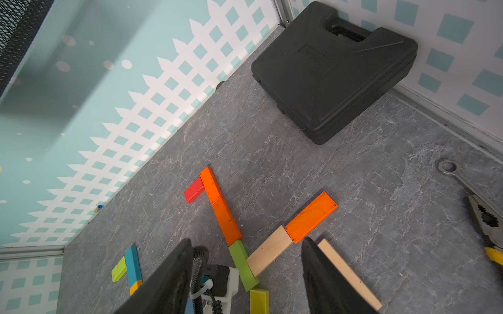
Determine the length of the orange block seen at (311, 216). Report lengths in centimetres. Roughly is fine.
9
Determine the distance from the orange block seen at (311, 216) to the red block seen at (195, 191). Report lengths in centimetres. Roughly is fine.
28
